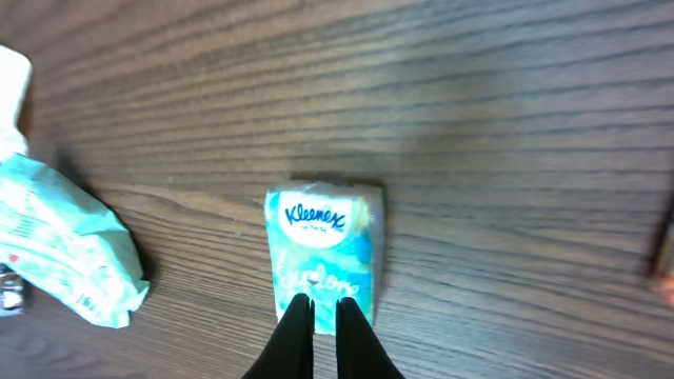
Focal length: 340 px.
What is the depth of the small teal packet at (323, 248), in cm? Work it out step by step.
Real size ~ 7.4 cm
Opposite edges: (323, 182), (323, 333)
Size in the image = 333 - 182 = 151 px
Depth = focal length * real size / size in the image = 340 * 7.4 / 151 = 16.7 cm
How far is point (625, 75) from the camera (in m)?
0.126
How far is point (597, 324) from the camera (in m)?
0.154
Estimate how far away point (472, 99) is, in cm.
14.5
